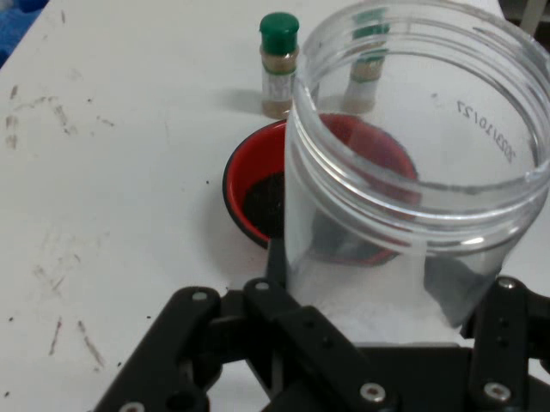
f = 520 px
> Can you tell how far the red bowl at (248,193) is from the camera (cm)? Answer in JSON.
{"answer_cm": 42.3}
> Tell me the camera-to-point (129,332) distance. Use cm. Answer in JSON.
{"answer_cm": 38.0}
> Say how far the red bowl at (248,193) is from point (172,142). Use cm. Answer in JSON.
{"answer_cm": 12.8}
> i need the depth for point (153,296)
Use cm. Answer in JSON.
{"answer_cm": 39.9}
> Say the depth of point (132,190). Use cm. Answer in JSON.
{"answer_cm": 46.7}
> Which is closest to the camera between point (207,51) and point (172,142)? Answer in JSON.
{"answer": "point (172,142)"}
